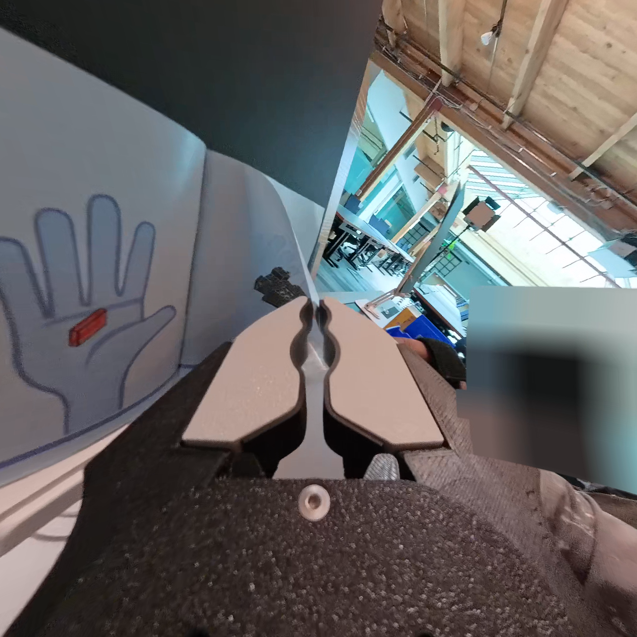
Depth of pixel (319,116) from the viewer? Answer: ~16 centimetres
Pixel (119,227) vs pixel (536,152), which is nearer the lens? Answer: pixel (119,227)
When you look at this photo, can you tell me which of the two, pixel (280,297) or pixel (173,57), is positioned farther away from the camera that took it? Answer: pixel (280,297)
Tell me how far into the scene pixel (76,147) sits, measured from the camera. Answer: ~6 centimetres
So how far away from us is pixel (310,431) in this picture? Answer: ~42 centimetres
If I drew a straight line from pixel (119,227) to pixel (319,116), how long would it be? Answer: ~14 centimetres
